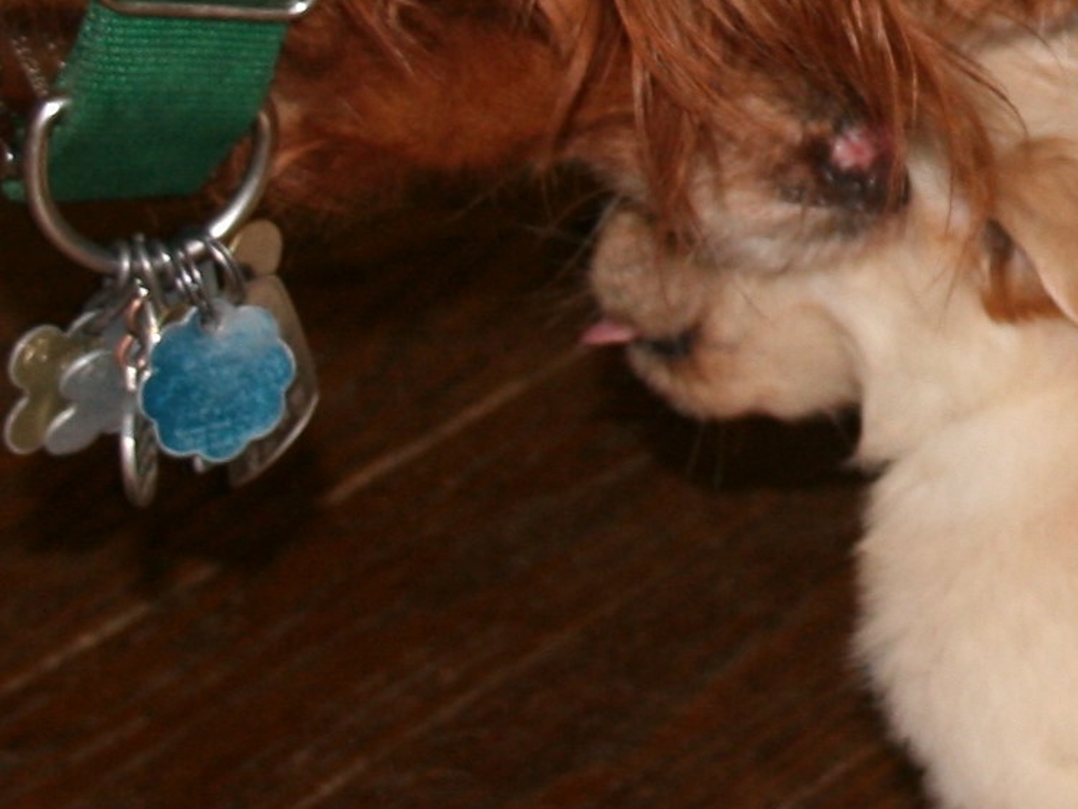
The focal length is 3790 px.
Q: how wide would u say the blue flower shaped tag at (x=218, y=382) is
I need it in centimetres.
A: 2.9
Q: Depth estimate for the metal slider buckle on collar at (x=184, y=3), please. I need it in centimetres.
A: 71.9
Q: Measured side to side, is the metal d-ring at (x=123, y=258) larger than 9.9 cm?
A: no
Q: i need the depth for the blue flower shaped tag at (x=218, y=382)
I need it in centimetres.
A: 75.3
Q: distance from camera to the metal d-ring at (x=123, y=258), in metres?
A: 0.756
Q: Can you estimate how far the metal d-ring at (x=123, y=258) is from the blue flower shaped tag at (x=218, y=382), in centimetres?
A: 3.1
